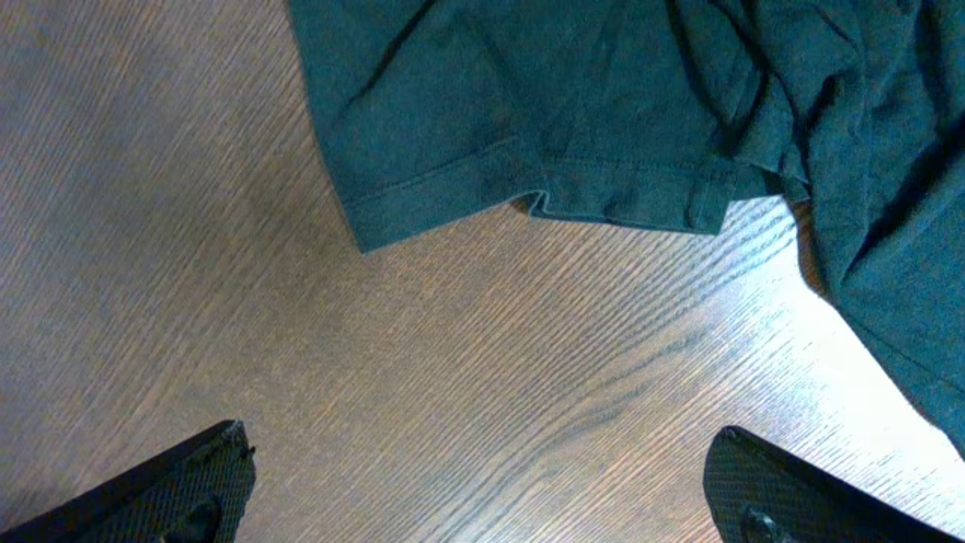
In the gripper's forward direction, the gap from the tips to the dark teal garment at [628, 112] measures 13.4 centimeters.
The vertical component of the dark teal garment at [628, 112]'s offset from the gripper axis, in the wrist image, is 4.7 centimeters up.
With the gripper as reference, the dark teal garment at [628, 112] sits to the right.
